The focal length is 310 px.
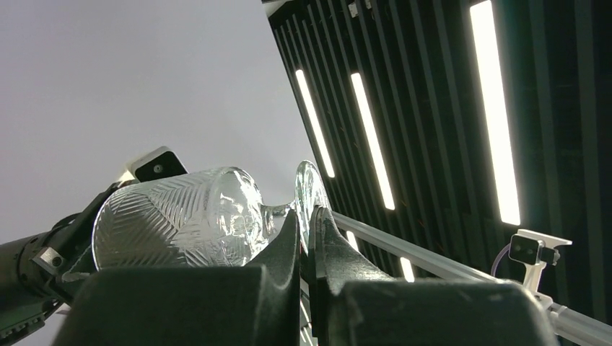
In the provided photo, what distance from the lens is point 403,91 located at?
204.3 centimetres

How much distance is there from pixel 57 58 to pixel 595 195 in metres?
1.947

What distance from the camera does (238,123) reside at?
2.882 ft

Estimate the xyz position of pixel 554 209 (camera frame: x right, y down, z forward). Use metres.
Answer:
(1.172, 0.175, 1.483)

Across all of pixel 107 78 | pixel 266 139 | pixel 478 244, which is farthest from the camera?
pixel 478 244

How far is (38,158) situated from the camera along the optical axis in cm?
69.7

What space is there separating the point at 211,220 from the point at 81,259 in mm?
119

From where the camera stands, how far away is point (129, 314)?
0.031 meters

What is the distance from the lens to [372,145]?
250.0cm

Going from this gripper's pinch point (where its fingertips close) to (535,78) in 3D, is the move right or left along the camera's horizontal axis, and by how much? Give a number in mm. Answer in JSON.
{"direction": "right", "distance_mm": 949}

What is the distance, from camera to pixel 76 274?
0.199m

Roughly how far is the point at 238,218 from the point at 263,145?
0.765 metres

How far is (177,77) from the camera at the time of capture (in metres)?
0.795

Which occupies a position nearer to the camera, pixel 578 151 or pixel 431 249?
pixel 578 151

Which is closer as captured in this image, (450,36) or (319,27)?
(450,36)

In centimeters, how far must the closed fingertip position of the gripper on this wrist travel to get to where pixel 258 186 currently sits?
79.7

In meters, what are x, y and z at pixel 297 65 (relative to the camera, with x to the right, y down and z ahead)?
(-0.131, -1.054, 3.041)

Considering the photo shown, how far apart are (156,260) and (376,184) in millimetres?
2676

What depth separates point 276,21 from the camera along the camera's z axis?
2.971m

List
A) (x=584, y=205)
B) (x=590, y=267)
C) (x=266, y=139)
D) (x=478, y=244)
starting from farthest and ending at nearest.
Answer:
(x=478, y=244), (x=590, y=267), (x=584, y=205), (x=266, y=139)

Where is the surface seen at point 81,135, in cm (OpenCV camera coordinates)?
(-53.9, -8.9, 72.4)

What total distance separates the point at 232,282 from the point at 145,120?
0.860 metres

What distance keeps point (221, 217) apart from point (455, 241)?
2360 mm

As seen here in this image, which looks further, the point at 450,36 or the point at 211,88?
the point at 450,36

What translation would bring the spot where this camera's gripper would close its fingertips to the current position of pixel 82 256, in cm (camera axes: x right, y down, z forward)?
(-15.7, 3.8, 6.2)

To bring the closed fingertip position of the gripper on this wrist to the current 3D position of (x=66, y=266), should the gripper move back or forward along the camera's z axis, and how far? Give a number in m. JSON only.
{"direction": "forward", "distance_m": 0.065}

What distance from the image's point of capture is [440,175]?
2.080 m
